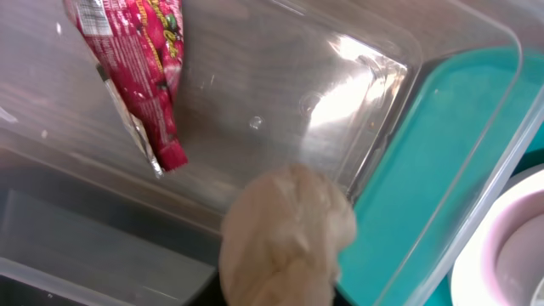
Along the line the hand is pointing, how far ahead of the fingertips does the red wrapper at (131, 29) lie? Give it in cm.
about 11.4cm
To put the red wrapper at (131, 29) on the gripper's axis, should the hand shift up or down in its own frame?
up
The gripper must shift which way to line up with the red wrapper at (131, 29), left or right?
left
